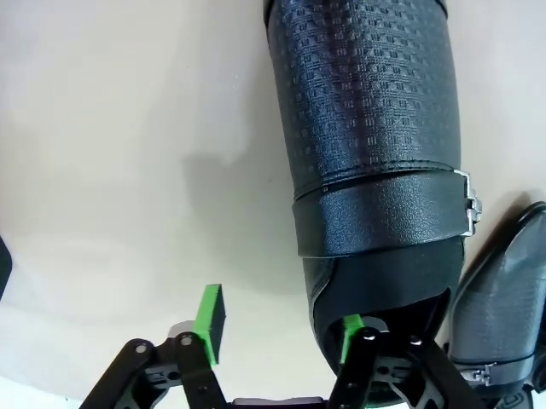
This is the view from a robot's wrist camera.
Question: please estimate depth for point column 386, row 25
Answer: 85 mm

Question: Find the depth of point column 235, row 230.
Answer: 198 mm

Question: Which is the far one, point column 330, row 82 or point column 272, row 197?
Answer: point column 272, row 197

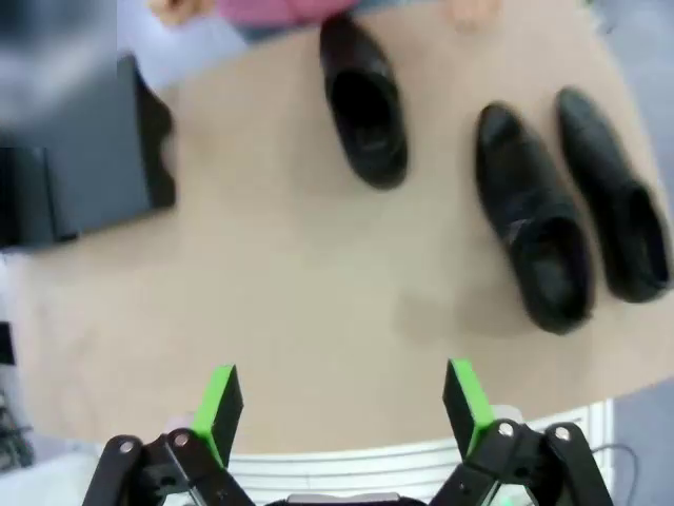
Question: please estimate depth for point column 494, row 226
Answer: 411 mm

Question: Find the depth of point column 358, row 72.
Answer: 381 mm

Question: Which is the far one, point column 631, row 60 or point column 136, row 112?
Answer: point column 631, row 60

